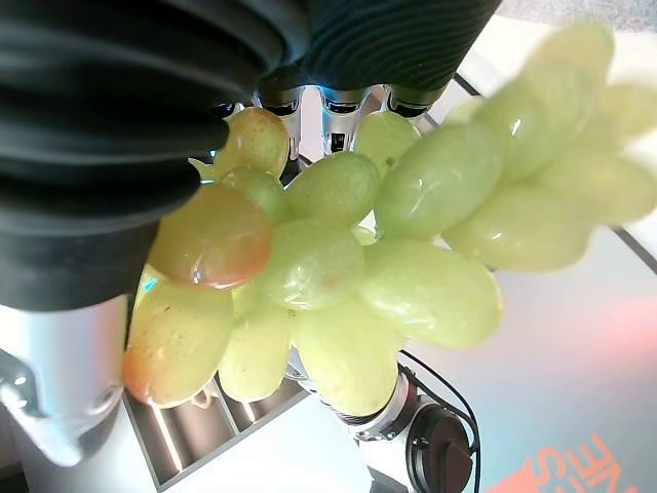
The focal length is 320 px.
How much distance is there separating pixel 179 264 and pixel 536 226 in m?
0.089

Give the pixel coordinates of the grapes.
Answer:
(339, 257)

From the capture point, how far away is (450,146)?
0.083 metres

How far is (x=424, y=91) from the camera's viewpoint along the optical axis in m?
0.105

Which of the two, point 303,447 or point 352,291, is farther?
point 303,447

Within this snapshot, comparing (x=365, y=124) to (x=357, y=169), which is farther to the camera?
(x=365, y=124)

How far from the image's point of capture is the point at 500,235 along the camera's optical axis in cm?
8.6

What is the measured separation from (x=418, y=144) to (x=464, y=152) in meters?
0.013

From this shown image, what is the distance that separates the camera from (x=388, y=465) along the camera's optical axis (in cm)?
30.7

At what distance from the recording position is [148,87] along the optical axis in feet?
0.158

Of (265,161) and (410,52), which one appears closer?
(410,52)

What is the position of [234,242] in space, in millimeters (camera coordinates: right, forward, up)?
(-20, 82, 5)

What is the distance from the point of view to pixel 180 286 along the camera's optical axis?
0.274ft

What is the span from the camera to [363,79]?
9.3 centimetres

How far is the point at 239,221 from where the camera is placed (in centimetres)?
8.4

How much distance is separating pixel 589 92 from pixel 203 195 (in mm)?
100

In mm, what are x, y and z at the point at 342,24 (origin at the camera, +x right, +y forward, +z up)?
(6, 69, 51)

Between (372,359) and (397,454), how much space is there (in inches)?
10.35
